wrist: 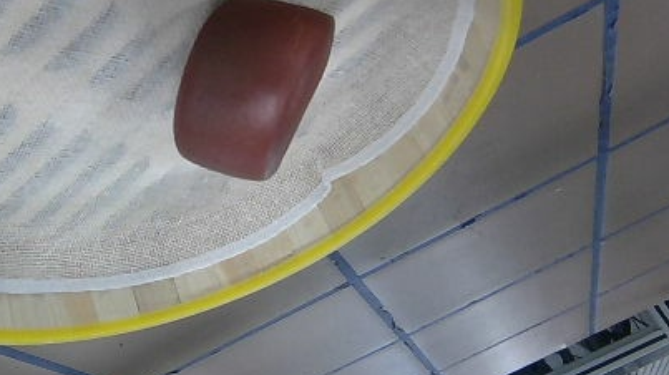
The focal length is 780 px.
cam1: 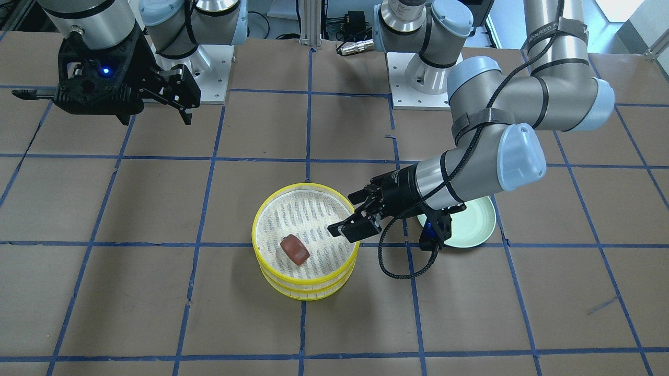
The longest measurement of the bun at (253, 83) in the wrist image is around 6 centimetres.
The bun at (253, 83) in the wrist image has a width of 4 centimetres.
